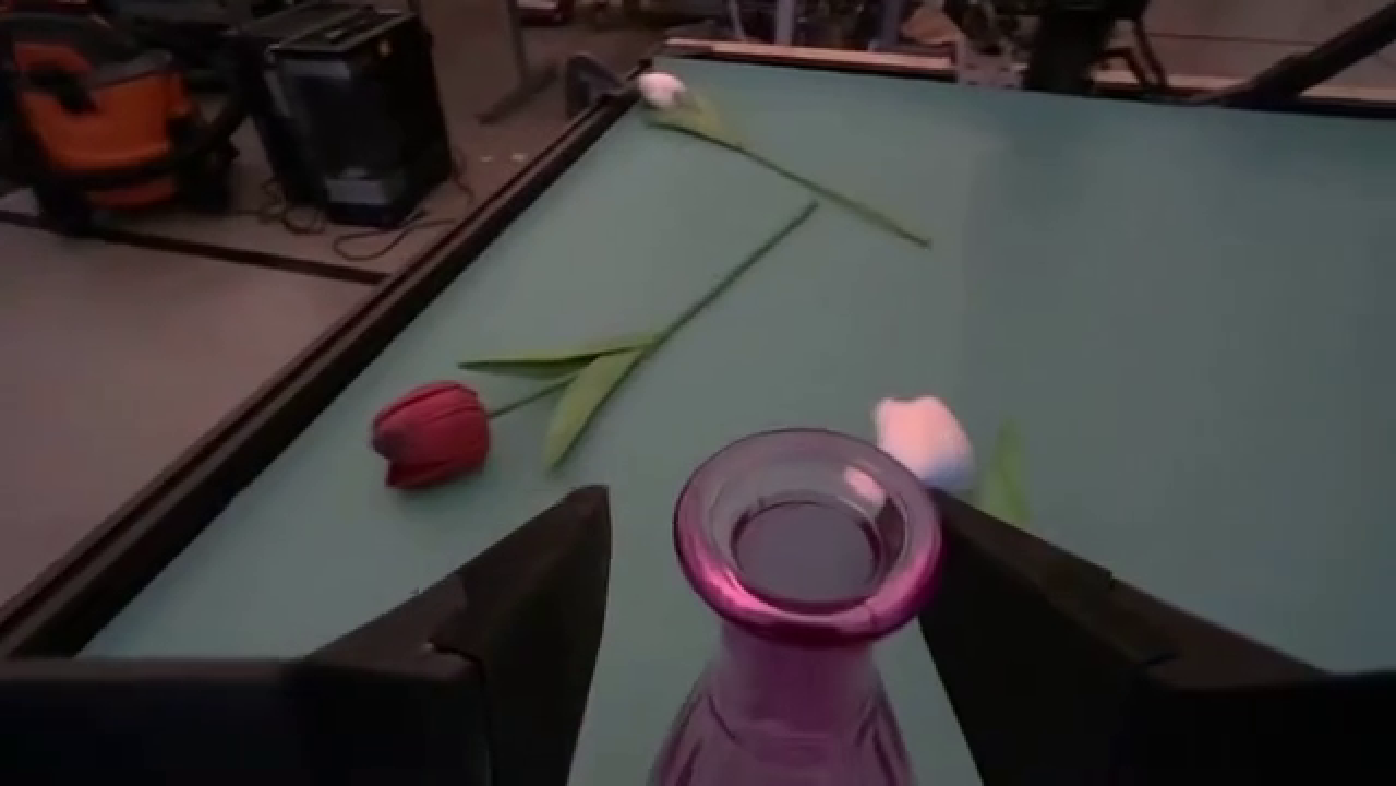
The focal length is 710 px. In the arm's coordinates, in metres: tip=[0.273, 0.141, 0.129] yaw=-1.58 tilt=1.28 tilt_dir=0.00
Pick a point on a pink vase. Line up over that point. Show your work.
Pink vase: pixel (808, 553)
Spot straight below the gripper: (767, 523)
Offset right in the picture ≈ 0.004 m
Offset up in the picture ≈ -0.014 m
Picture right, in the arm's axes = (cos(yaw), sin(yaw)) = (cos(-1.58), sin(-1.58)) = (-0.009, -1.000)
Picture up, in the arm's axes = (-sin(yaw), cos(yaw)) = (1.000, -0.009)
Move = offset right × picture right + offset up × picture up = 0.004 × (-0.009, -1.000) + (-0.014) × (1.000, -0.009) = (-0.014, -0.004) m
Goal = tip + move = (0.273, 0.141) + (-0.014, -0.004) = (0.259, 0.137) m
Length of the move = √((-0.014)² + (-0.004)²) = 0.015 m
Lined up before the move (within 0.02 m)? 0.015 < 0.02, so yes
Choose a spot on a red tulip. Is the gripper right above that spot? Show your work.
Red tulip: pixel (432, 424)
Spot straight below the gripper: (767, 523)
Offset right in the picture ≈ -0.117 m
Offset up in the picture ≈ 0.137 m
Picture right, in the arm's axes = (cos(yaw), sin(yaw)) = (cos(-1.58), sin(-1.58)) = (-0.009, -1.000)
Picture up, in the arm's axes = (-sin(yaw), cos(yaw)) = (1.000, -0.009)
Move = offset right × picture right + offset up × picture up = -0.117 × (-0.009, -1.000) + 0.137 × (1.000, -0.009) = (0.138, 0.116) m
Goal = tip + move = (0.273, 0.141) + (0.138, 0.116) = (0.411, 0.257) m
Length of the move = √(0.138² + 0.116²) = 0.180 m
Lined up (within 0.02 m)? 0.180 ≥ 0.02, so no
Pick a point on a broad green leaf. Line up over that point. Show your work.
Broad green leaf: pixel (598, 380)
Spot straight below the gripper: (767, 523)
Offset right in the picture ≈ -0.062 m
Offset up in the picture ≈ 0.192 m
Picture right, in the arm's axes = (cos(yaw), sin(yaw)) = (cos(-1.58), sin(-1.58)) = (-0.009, -1.000)
Picture up, in the arm's axes = (-sin(yaw), cos(yaw)) = (1.000, -0.009)
Move = offset right × picture right + offset up × picture up = -0.062 × (-0.009, -1.000) + 0.192 × (1.000, -0.009) = (0.193, 0.060) m
Goal = tip + move = (0.273, 0.141) + (0.193, 0.060) = (0.466, 0.201) m
Length of the move = √(0.193² + 0.060²) = 0.202 m
Lined up before the move (within 0.02 m)? 0.202 ≥ 0.02, so no
